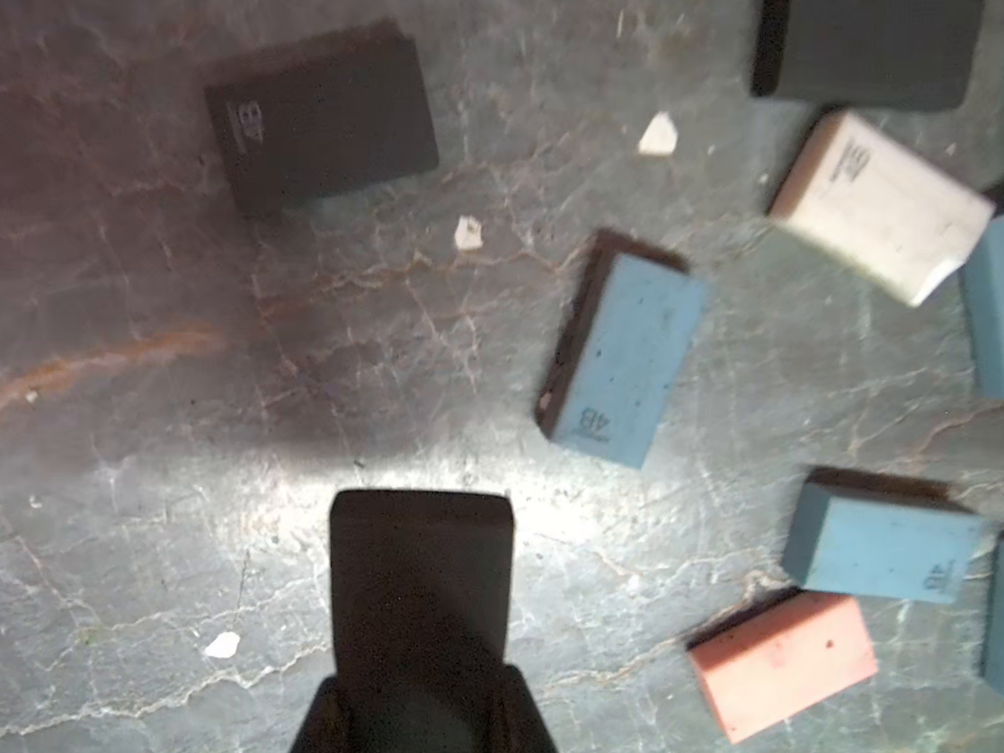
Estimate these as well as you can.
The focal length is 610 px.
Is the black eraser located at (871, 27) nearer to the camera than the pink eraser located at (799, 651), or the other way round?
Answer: the black eraser
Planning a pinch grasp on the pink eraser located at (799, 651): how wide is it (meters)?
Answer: 0.027 m
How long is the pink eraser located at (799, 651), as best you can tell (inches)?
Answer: 1.8 in
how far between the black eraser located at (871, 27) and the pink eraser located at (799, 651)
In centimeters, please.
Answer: 14.2 cm
